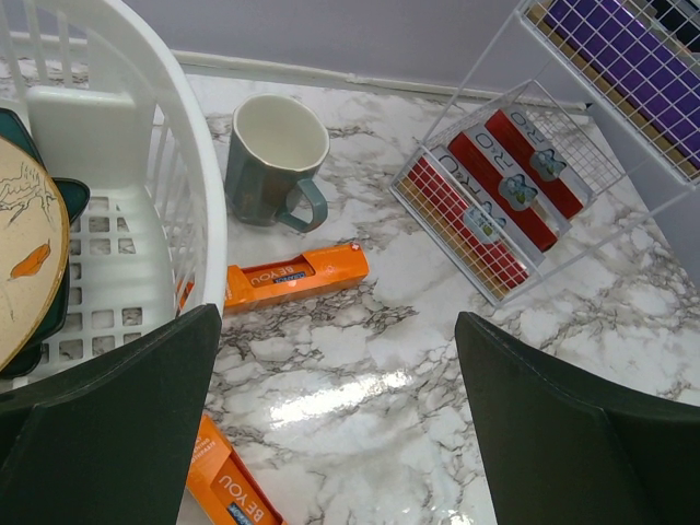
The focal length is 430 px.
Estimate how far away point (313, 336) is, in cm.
41.1
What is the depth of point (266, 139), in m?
0.371
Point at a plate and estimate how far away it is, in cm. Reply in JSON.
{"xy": [33, 208], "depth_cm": 28.6}
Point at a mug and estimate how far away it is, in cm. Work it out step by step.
Position in the image: (280, 142)
Opposite edges: (272, 223), (288, 98)
Size in pixels = √((288 − 272)² + (223 − 98)²) = 126 px
Physical size ≈ 11.5 cm
Depth = focal length × physical size ÷ size in pixels = 430 × 11.5 ÷ 126 = 39.2 cm
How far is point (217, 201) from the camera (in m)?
0.250
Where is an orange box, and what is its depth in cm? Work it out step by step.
Position in the image: (222, 486)
Opposite edges: (198, 503), (246, 468)
Size in pixels = √((246 − 198)² + (503 − 468)²) = 59 px
Physical size ≈ 4.4 cm
Depth = focal length × physical size ÷ size in pixels = 430 × 4.4 ÷ 59 = 32.1 cm
